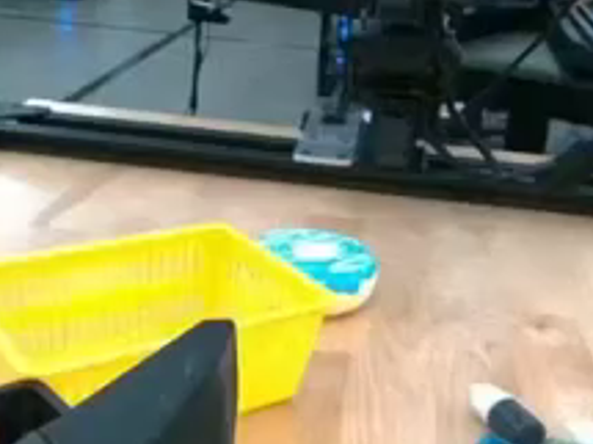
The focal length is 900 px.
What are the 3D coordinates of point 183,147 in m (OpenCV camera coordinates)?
(-0.096, -0.064, 0.772)

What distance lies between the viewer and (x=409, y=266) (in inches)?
24.10

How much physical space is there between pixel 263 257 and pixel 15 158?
0.373 metres

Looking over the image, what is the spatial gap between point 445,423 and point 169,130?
18.23 inches

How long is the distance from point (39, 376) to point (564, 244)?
1.455ft

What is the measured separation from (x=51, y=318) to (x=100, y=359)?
0.096 meters

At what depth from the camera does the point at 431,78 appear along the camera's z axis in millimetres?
730

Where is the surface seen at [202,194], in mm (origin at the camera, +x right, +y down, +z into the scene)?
(-73, -22, 711)

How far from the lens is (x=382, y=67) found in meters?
0.728

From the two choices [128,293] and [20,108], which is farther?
[20,108]

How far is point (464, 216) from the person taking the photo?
2.327ft

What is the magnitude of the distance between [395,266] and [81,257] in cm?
23.5

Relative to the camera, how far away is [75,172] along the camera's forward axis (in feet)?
2.418

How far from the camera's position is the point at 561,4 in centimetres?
119.8

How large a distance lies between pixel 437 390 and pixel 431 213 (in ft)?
0.875

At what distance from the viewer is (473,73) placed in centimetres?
104.3

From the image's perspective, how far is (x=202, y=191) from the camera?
2.356 ft

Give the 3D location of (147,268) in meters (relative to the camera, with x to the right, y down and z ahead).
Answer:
(-0.077, 0.024, 0.473)

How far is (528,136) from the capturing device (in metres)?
1.057
